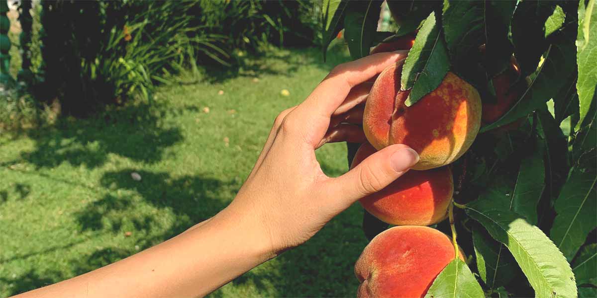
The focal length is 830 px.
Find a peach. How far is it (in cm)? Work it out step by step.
Pixel: (423, 118)
Edge pixels: (365, 109), (478, 127)
Size in the image = √((478 - 365)² + (127 - 109)²) = 114 px
True size ≈ 7.7 cm
Depth = focal length · true size / size in the image = 830 · 7.7 / 114 = 56.1 cm
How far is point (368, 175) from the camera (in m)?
0.58
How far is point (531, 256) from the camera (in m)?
0.54
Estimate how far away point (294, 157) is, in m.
0.64
